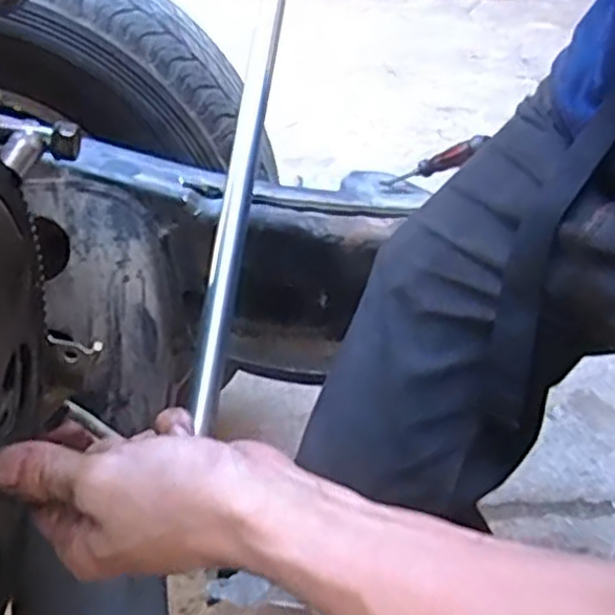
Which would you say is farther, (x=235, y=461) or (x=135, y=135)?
(x=135, y=135)

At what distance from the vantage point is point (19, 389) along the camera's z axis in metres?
0.414

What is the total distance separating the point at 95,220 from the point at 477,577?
440 mm

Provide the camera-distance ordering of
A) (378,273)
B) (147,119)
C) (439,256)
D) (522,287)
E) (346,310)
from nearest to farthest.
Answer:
1. (522,287)
2. (439,256)
3. (378,273)
4. (346,310)
5. (147,119)

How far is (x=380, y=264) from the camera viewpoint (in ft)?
2.017

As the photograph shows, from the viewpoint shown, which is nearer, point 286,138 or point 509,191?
point 509,191

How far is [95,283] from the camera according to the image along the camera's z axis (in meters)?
0.607

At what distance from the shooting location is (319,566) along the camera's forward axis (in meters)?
0.281

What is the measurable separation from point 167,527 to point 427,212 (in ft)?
1.212

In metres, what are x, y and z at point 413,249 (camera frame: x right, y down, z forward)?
(0.082, -0.045, 0.583)

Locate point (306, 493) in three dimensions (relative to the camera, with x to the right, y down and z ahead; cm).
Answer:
(0.0, 7.5, 30.5)

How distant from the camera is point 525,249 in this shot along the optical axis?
1.627 feet

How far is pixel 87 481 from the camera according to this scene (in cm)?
29.8

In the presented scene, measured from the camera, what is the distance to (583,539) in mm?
1114

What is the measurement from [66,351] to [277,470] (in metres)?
0.226

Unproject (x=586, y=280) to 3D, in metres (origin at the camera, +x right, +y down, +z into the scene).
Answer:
(0.168, -0.017, 0.456)

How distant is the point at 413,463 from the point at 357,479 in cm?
4.3

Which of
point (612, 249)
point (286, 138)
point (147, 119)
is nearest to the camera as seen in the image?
point (612, 249)

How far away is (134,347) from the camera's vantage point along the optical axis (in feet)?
2.018

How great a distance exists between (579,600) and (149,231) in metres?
0.449

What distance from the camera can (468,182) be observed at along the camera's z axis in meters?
0.580

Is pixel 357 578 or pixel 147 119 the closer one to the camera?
pixel 357 578

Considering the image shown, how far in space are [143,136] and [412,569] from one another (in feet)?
2.369
